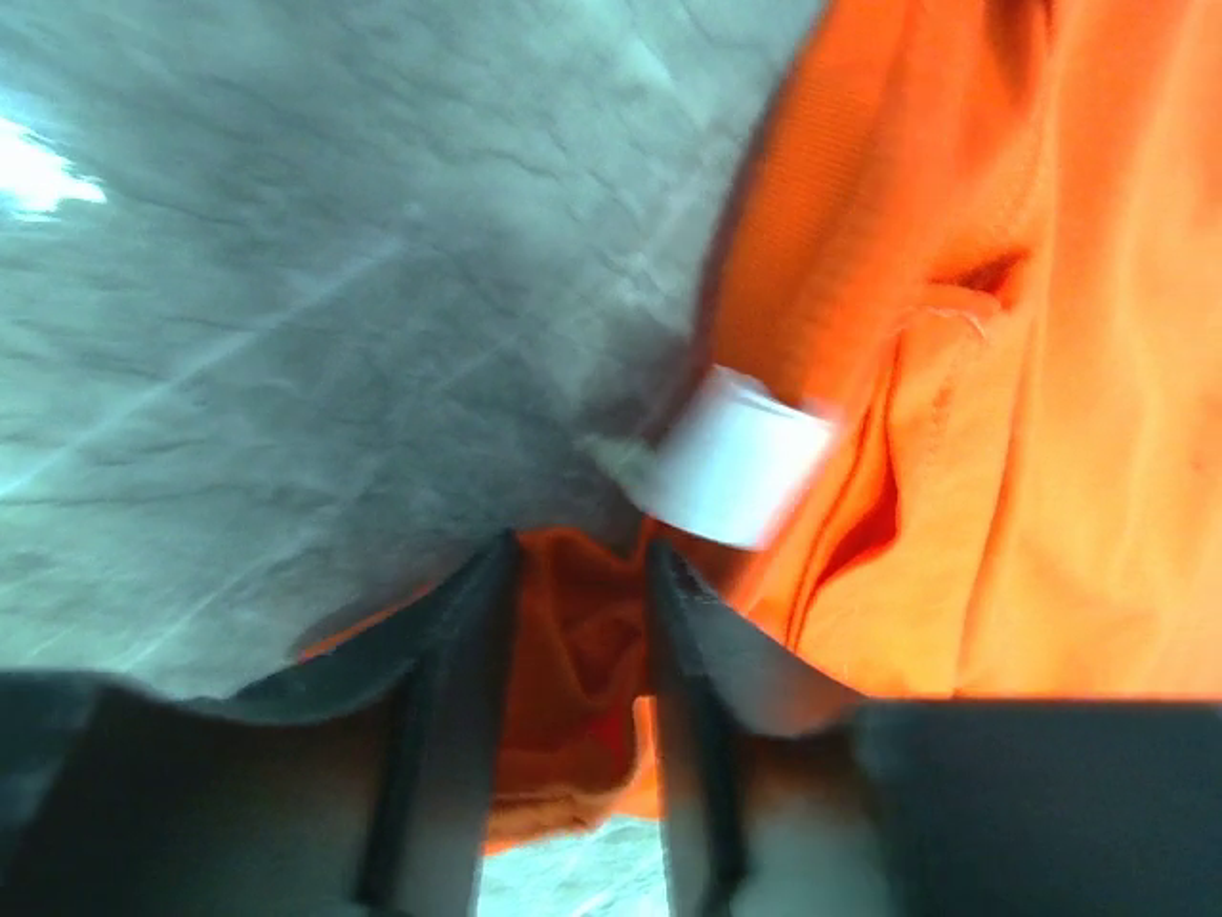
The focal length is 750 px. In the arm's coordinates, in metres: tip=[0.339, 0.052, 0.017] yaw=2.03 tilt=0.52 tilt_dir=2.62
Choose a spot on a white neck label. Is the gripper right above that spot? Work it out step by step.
White neck label: at (736, 455)
Going straight down, the gripper lands at: (566, 532)
Error right in the image ≈ 0.028 m
Error up in the image ≈ 0.021 m
Image right, in the arm's axes = (cos(yaw), sin(yaw)) = (cos(2.03), sin(2.03)) = (-0.443, 0.896)
Image up, in the arm's axes = (-sin(yaw), cos(yaw)) = (-0.896, -0.443)
Move = error right × image right + error up × image up = 0.028 × (-0.443, 0.896) + 0.021 × (-0.896, -0.443) = (-0.031, 0.016) m
New position = tip + move = (0.339, 0.052) + (-0.031, 0.016) = (0.308, 0.068) m
Length of the move = √((-0.031)² + 0.016²) = 0.035 m
Lined up (within 0.02 m)? 0.035 ≥ 0.02, so no
